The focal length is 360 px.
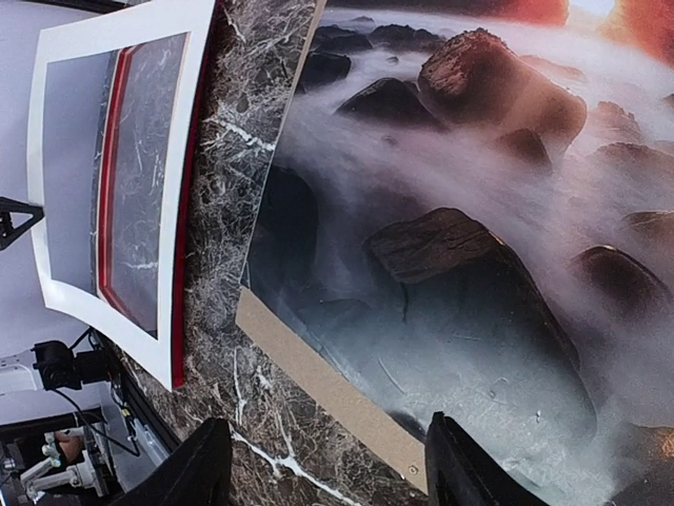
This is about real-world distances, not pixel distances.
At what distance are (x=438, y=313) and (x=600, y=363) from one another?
0.073m

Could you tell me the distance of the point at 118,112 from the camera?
505 millimetres

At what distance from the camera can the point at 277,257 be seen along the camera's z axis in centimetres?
22.0

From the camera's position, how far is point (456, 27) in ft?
0.441

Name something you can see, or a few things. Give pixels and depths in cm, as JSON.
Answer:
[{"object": "brown board", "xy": [337, 395], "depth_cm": 19.3}]

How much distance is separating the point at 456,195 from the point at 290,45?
157 mm

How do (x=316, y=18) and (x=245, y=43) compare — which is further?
(x=245, y=43)

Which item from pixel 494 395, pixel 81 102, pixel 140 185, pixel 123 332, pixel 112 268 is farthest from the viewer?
pixel 81 102

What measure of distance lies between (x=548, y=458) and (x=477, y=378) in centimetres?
4.8

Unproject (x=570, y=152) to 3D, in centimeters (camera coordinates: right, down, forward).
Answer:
(9.0, -3.8, 10.9)

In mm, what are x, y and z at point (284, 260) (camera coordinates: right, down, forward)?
(-25, 4, 216)

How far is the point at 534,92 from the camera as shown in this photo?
116 mm

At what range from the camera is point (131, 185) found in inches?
17.28

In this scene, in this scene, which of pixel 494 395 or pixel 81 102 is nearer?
pixel 494 395

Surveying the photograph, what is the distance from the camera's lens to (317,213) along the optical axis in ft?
0.646

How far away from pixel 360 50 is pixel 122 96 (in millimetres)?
505

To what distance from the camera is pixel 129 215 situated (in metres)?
0.448

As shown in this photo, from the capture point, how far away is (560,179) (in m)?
0.113
